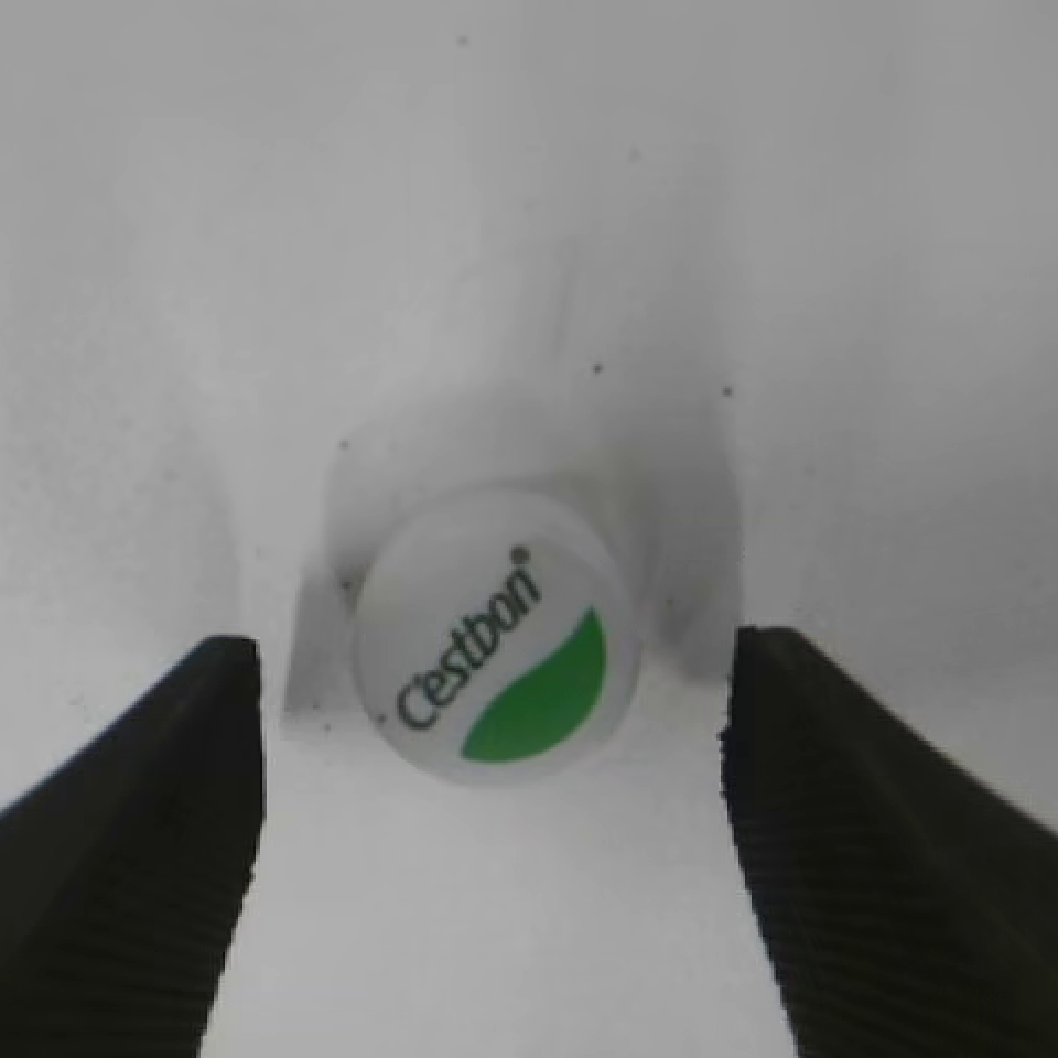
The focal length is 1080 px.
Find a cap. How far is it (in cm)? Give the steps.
Location: (494, 653)
Endpoints: (482, 491), (505, 776)
Span in pixels = √((505 - 482)² + (776 - 491)²) = 286 px
Actual span ≈ 2.9 cm
Distance from the camera = focal length · actual span / span in pixels = 1080 · 2.9 / 286 = 11.0 cm
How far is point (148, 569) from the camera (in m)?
0.119
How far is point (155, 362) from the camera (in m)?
0.113
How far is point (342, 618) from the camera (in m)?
0.120
